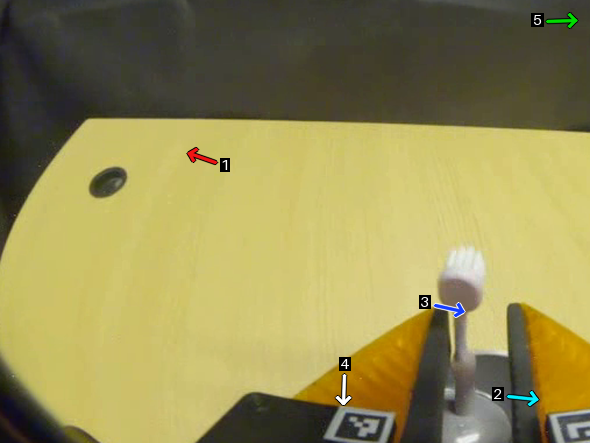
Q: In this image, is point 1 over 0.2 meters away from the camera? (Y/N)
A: Y
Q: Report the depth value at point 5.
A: 0.304 meters
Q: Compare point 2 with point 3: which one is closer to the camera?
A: point 2
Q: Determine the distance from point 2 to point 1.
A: 0.525 meters
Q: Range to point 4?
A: 0.094 meters
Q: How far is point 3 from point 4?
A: 0.059 meters
